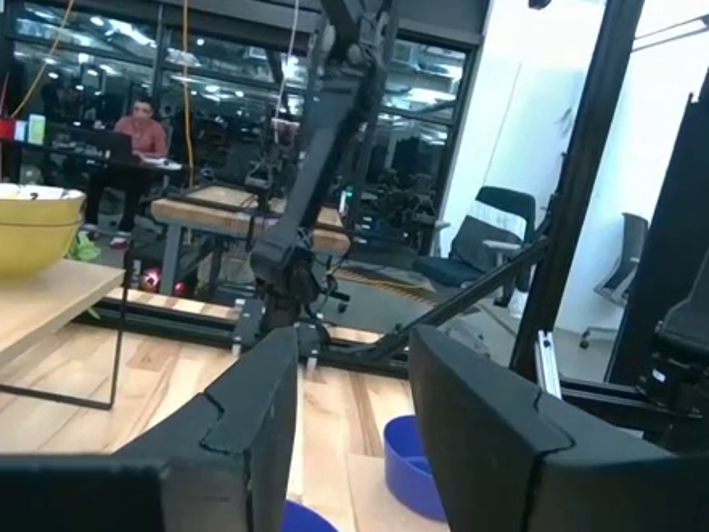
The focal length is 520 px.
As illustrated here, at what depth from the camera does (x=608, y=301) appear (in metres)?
3.877

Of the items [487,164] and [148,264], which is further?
[487,164]

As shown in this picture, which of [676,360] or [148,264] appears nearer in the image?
[676,360]

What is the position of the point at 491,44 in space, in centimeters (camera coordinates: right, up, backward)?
(103.8, 170.2, -406.6)

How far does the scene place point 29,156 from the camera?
350.9 cm

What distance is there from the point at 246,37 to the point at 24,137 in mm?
1743

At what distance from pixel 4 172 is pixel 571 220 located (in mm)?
4023

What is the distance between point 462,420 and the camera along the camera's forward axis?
3.21 inches

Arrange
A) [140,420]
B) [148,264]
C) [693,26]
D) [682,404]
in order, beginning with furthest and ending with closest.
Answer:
[693,26] > [148,264] > [682,404] > [140,420]

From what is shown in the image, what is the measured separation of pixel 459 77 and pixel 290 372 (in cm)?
435.1

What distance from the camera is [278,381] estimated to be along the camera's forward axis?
0.079 metres

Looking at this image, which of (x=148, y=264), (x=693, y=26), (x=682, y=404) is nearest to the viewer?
(x=682, y=404)

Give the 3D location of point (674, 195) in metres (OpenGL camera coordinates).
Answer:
(1.577, 0.351, -2.701)

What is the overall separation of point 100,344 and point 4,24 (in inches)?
166.79

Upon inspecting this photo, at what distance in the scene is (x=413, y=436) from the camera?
0.563 m

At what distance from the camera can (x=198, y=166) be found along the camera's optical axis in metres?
3.784

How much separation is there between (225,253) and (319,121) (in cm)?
238.5

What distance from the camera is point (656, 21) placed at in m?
3.788

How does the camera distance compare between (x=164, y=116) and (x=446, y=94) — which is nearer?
(x=164, y=116)

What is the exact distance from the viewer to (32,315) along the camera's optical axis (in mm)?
343

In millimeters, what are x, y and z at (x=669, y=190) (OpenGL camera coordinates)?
(1570, 379, -2729)

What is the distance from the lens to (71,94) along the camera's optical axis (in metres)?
3.730

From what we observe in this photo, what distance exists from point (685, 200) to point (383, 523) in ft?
8.933
